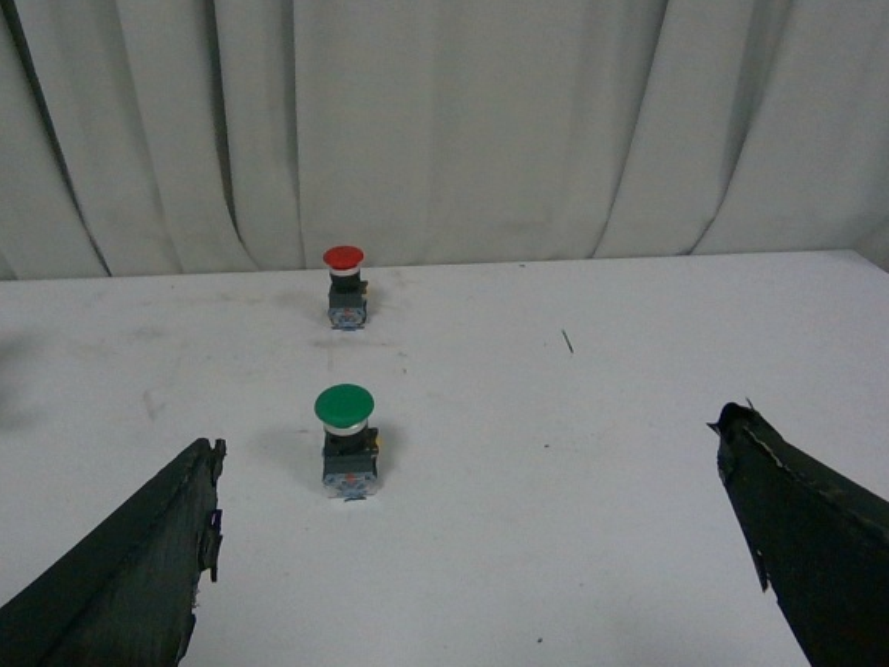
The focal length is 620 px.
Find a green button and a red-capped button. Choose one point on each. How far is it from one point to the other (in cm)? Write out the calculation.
Green button: pixel (344, 404), depth ≈ 39.8 cm
Red-capped button: pixel (340, 257), depth ≈ 58.1 cm
Gap in the image plane ≈ 11.0 cm
Depth gap = 58.1 - 39.8 = 18.3 cm
Total distance = √(gap in the image plane² + depth gap²) = √(11.0² + 18.3²) = 21.4 cm
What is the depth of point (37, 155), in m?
0.615
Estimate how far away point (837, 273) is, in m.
0.683
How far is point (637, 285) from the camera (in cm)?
67.1
